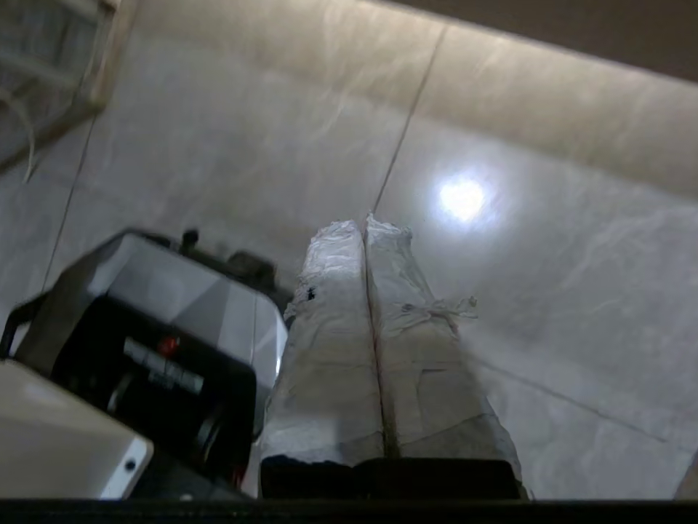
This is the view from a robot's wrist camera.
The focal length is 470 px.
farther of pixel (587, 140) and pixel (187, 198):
Pixel (187, 198).
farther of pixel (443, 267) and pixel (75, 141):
Pixel (75, 141).
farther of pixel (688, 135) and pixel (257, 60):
Pixel (257, 60).
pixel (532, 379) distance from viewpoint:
747mm.
